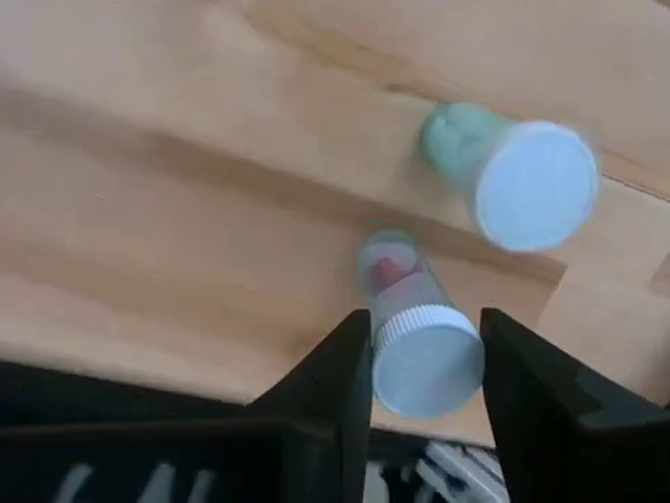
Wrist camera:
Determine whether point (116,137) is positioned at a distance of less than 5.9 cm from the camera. Nope.
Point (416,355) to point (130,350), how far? Around 12.9 cm, point to point.
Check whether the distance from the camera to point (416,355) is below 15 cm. Yep.
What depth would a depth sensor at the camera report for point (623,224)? I'd say 15.6 cm.
